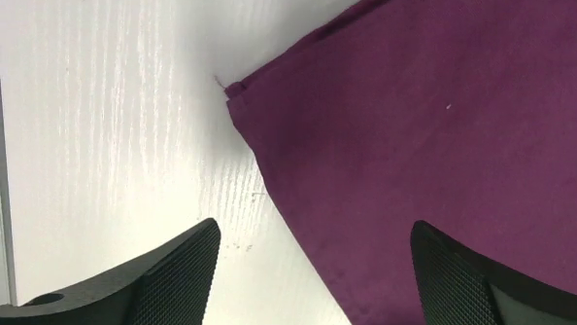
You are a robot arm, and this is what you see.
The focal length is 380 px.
Question: What lateral offset separates the deep-purple cloth @ <454, 103> from the gripper's fingertips? Report lengths in mm.
Answer: Right: 64 mm

Question: how far ahead of the gripper tips is the deep-purple cloth @ <454, 103> along its axis
Report lengths in mm.
Answer: 58 mm

